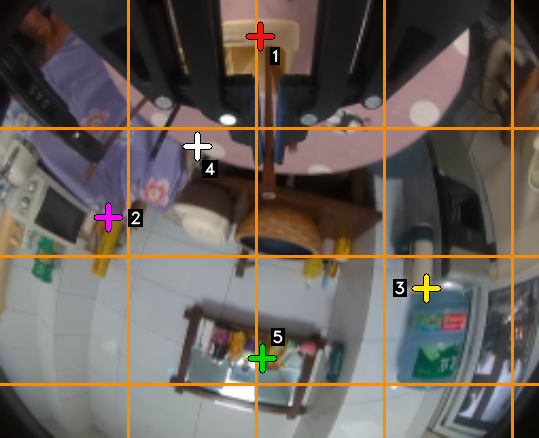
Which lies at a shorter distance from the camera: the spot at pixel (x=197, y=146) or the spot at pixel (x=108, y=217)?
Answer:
the spot at pixel (x=197, y=146)
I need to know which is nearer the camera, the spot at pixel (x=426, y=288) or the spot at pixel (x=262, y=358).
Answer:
the spot at pixel (x=426, y=288)
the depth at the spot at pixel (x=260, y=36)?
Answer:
17.1 centimetres
